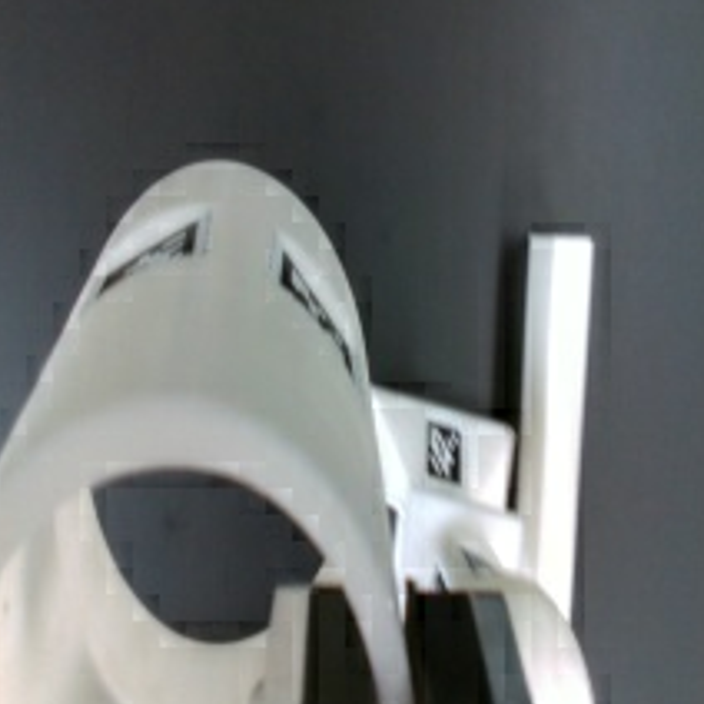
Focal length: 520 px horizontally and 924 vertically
Are the camera and the spot at pixel x=476, y=430 separated by more than 19 centimetres? (yes/no)
Answer:
yes
Are the camera and the spot at pixel x=602, y=423 separated by more than 68 centimetres? (yes/no)
Answer:
no
Are the camera and the spot at pixel x=393, y=486 separated by more than 20 centimetres? (yes/no)
Answer:
yes
Are the camera and the spot at pixel x=509, y=456 separated by more than 20 centimetres? (yes/no)
Answer:
yes
Are the camera and the spot at pixel x=476, y=539 separated by more than 10 centimetres? (yes/no)
Answer:
yes
Are the camera and the spot at pixel x=28, y=84 separated by more than 10 centimetres? (yes/no)
Answer:
yes
